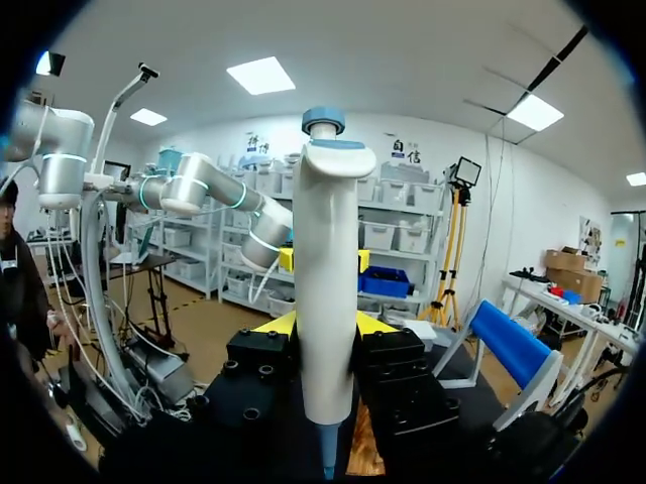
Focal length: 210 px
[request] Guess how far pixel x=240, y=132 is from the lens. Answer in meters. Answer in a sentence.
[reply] Pixel x=240, y=132 sits about 2.79m away.
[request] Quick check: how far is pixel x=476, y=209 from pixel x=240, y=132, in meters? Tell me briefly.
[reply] About 3.46m, straight-line.
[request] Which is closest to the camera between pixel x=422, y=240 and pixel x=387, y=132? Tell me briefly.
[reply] Going with pixel x=422, y=240.
